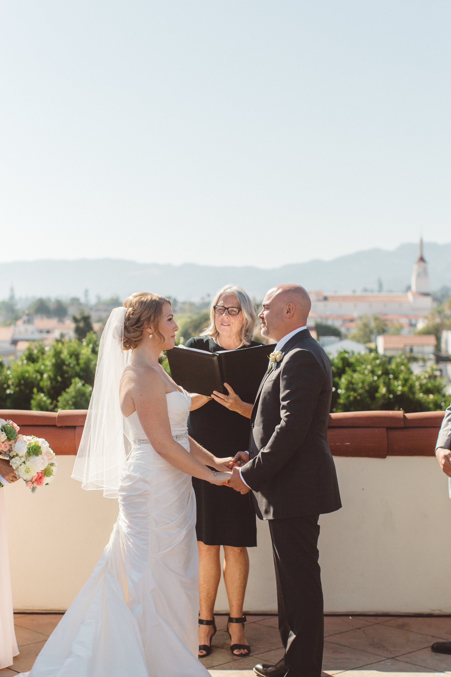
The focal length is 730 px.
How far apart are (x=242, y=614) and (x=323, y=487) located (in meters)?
1.16

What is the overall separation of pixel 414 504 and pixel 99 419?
6.74 ft

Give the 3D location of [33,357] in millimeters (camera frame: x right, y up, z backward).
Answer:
(-4539, -462, -17274)

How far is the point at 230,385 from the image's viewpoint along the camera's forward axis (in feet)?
13.1

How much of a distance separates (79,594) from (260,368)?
4.90 feet

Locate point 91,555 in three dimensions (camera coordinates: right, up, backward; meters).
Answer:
(-0.84, -1.36, -4.54)

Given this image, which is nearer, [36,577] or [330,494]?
[330,494]

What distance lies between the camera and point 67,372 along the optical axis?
1550cm

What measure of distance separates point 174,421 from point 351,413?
1484 mm

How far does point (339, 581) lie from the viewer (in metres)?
4.51

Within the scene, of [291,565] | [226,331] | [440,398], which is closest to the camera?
[291,565]

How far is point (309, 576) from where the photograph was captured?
10.9ft

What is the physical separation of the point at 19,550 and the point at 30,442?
43.6 inches

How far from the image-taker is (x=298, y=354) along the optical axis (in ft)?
10.7

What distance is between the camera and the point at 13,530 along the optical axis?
15.1ft

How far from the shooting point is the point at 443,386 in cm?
1935

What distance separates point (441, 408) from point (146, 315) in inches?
492

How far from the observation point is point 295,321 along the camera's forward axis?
3.40 metres

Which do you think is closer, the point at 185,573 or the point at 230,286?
the point at 185,573

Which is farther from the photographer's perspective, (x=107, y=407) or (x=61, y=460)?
(x=61, y=460)

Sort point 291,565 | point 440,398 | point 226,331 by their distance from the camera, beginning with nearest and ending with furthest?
point 291,565
point 226,331
point 440,398

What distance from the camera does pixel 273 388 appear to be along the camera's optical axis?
3.39 meters

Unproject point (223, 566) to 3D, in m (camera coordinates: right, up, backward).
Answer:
(-0.01, -1.35, -4.29)
